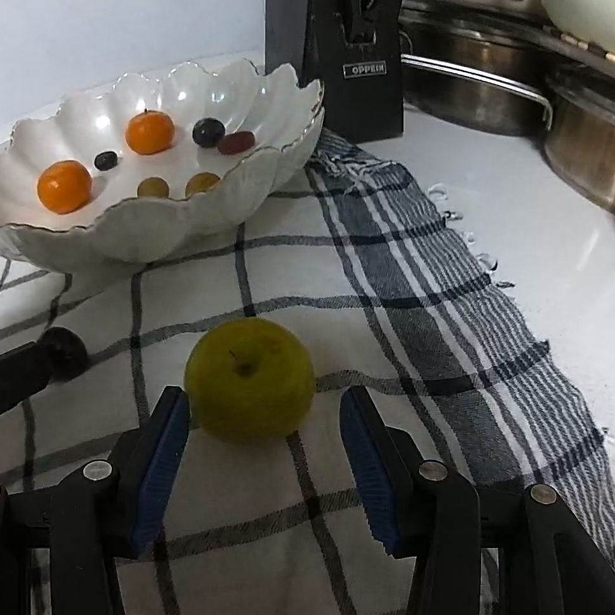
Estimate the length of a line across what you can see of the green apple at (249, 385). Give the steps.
True span: about 4.5 cm
Opposite edges: (237, 318), (260, 441)
Span in the image = sqrt((260 - 237)^2 + (441 - 318)^2) = 125 px
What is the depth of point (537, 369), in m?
0.148
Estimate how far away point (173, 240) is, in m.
0.196
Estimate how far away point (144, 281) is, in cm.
22.5
